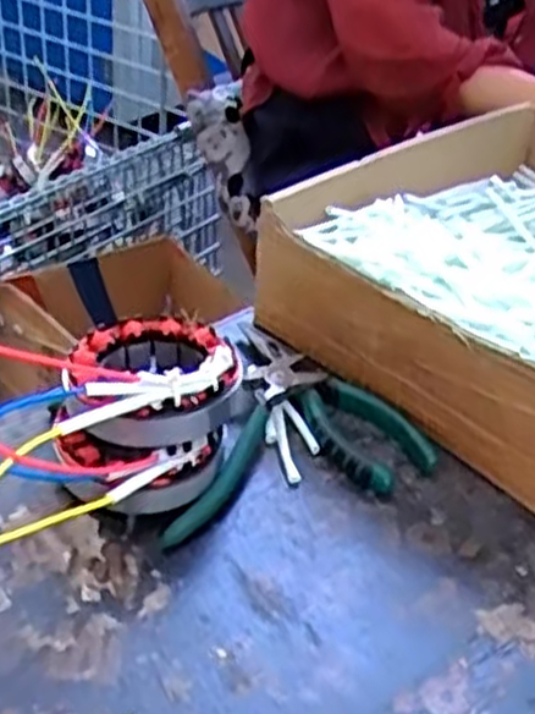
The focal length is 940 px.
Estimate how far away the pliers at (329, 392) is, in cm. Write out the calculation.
Edge pixels: (241, 346), (436, 461)
Actual size parallel to the image plane ≈ 13.2 cm
Apparent size = √((436 − 241)² + (461 − 346)²) = 226 px
Depth = focal length × actual size ÷ apparent size = 940 × 13.2 ÷ 226 = 54.9 cm
